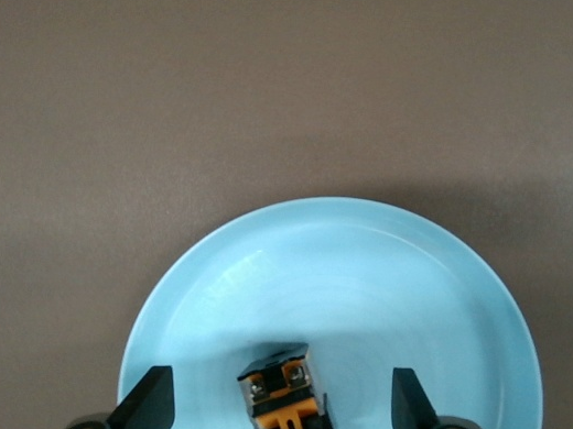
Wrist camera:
1. Next: the spot at pixel (313, 411) or the spot at pixel (52, 28), which is closer to the camera?
It's the spot at pixel (313, 411).
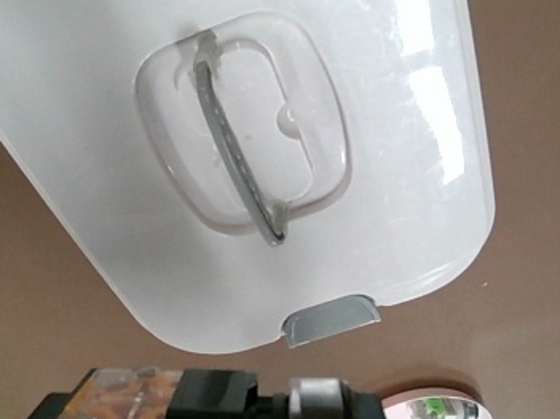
2. Next: the spot at pixel (27, 112) or the spot at pixel (311, 317), which is closer to the camera?
It's the spot at pixel (27, 112).
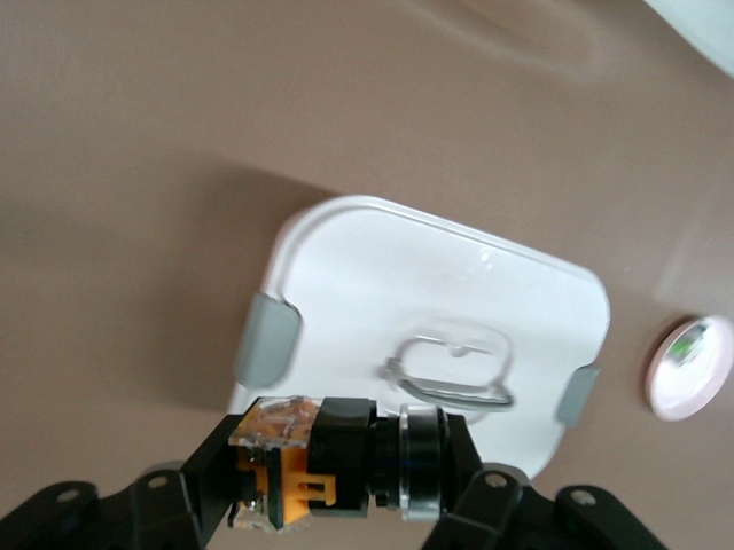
3. Next: the spot at pixel (122, 380) or the spot at pixel (98, 17), which is closer to the camera?
It's the spot at pixel (98, 17).
